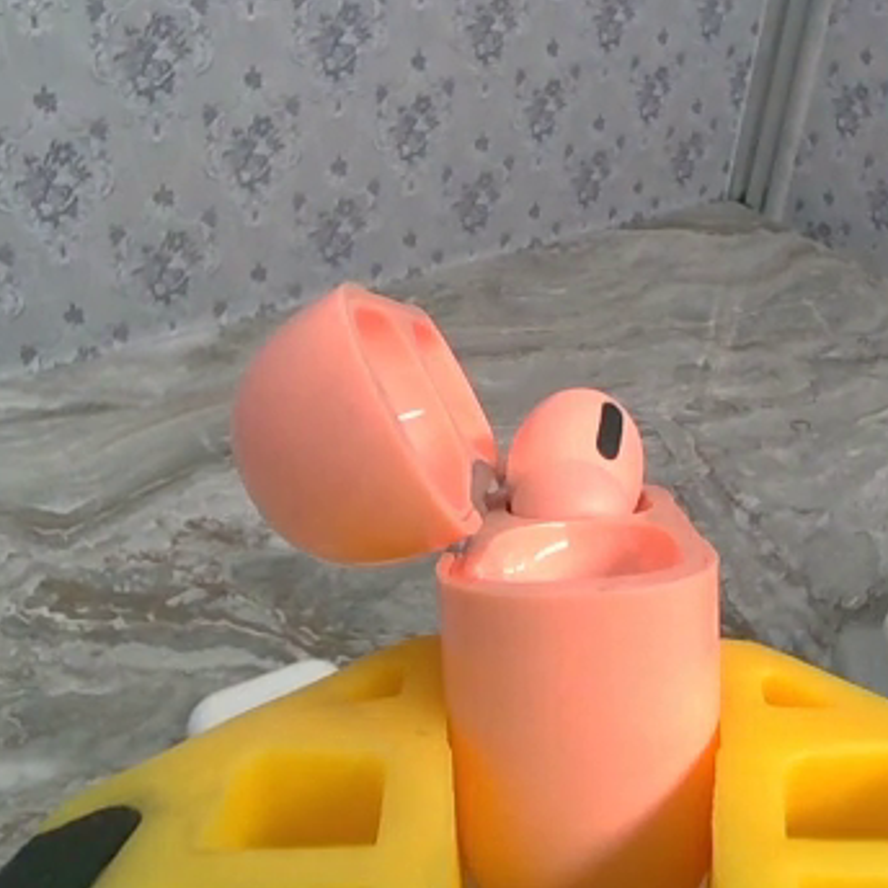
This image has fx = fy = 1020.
right or left: to end up in the horizontal centre of the frame, which way does the orange-pink charging case at pixel [582, 623] move? -> Left
Measured from the camera's view, what's the offset of the orange-pink charging case at pixel [582, 623] from the earbud at pixel [574, 465] in left/right, up/down and forward/back? -> Right by 0.000 meters, then down by 0.008 meters, then back by 0.017 meters
